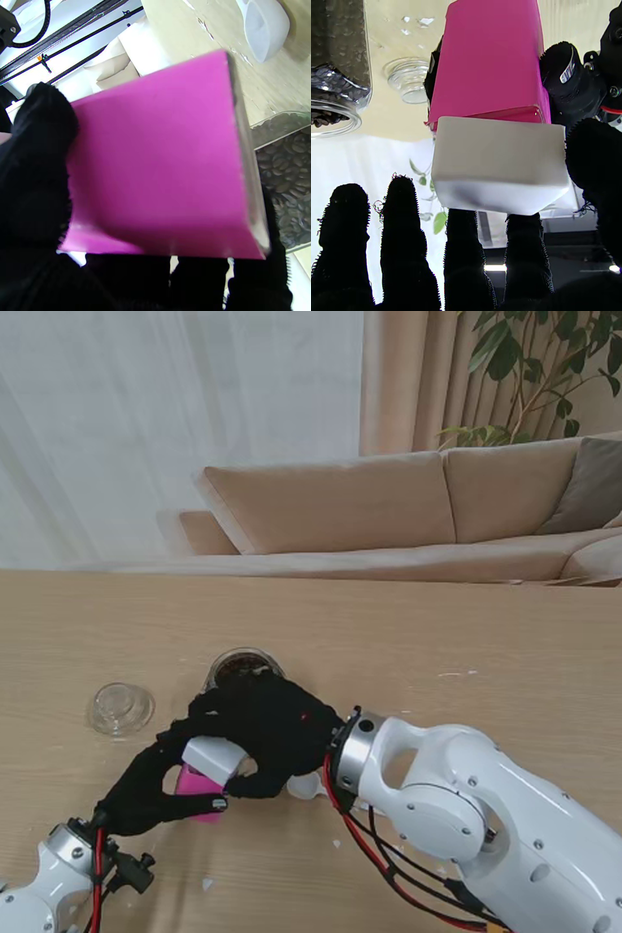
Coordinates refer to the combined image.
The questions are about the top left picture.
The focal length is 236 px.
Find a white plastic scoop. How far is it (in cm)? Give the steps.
Position in the image: (265, 26)
Opposite edges: (245, 32), (290, 21)
Size in the image = √((290 − 245)² + (32 − 21)²) = 46 px
Physical size ≈ 3.6 cm
Distance = focal length × physical size / size in the image = 236 × 3.6 / 46 = 18.5 cm
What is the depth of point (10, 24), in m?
0.182
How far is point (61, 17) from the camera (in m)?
2.622
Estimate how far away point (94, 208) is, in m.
0.091
